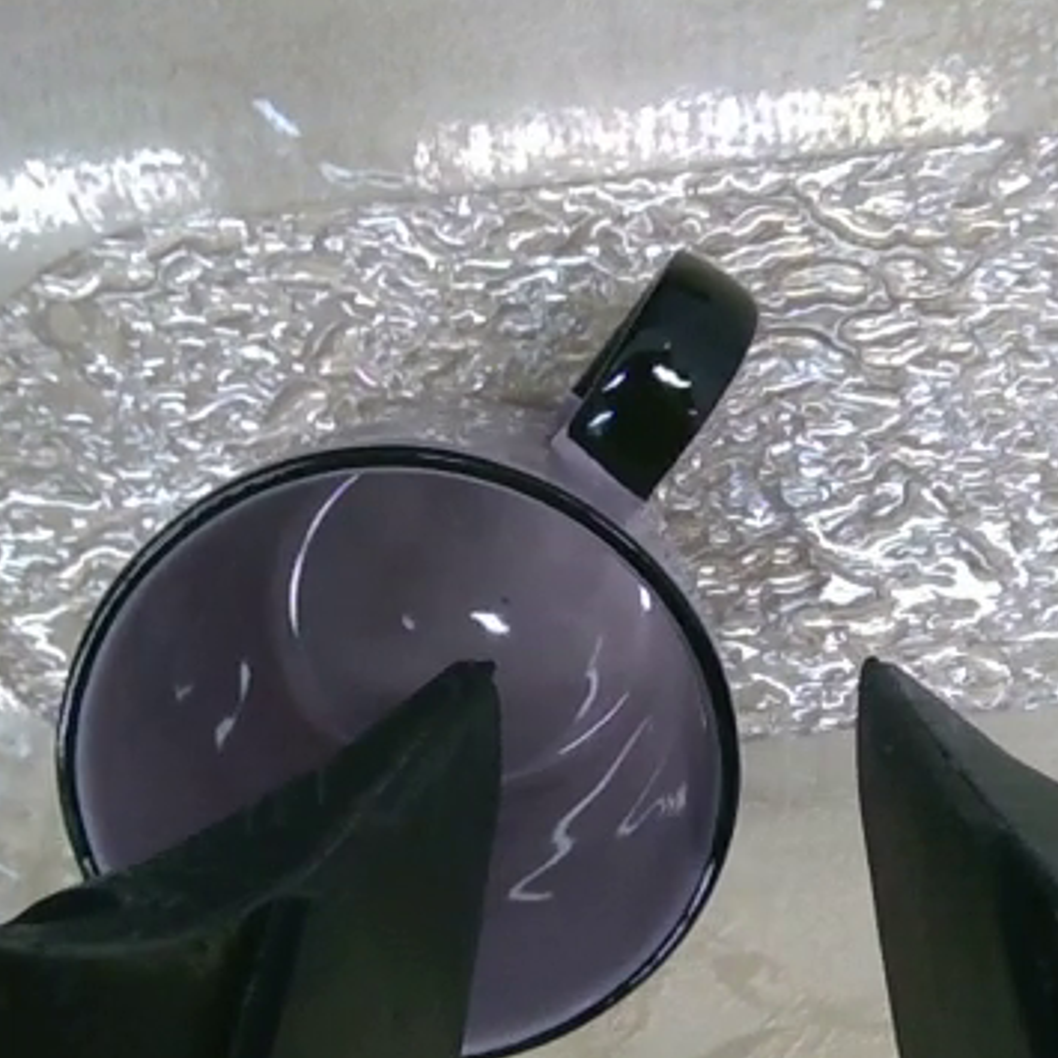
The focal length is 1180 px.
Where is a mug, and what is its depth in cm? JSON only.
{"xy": [469, 531], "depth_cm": 22.7}
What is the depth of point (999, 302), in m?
0.236
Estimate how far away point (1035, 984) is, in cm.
7.4
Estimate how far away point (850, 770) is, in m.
0.258
